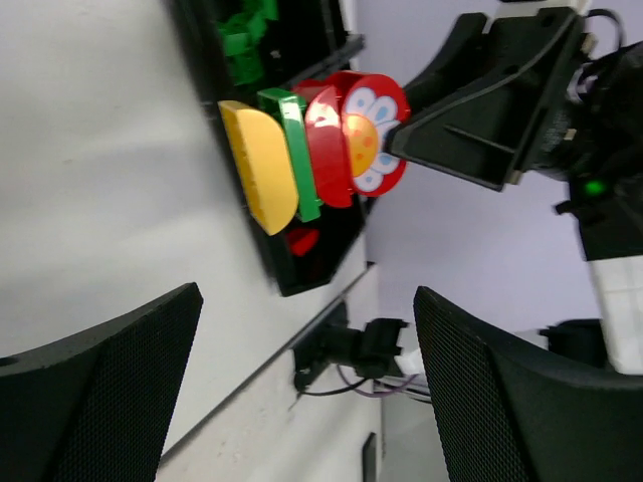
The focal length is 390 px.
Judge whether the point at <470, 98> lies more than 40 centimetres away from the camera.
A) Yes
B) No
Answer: B
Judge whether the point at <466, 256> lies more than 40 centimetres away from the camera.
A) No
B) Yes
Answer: B
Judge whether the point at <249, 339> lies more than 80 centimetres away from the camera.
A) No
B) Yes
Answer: A
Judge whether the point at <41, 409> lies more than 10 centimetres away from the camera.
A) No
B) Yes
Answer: A
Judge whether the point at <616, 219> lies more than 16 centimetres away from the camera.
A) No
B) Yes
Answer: B
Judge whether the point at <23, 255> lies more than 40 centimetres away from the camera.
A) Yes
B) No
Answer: B
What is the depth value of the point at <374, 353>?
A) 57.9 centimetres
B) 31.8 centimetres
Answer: A
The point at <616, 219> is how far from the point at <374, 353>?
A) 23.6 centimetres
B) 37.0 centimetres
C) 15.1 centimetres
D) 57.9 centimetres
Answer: B
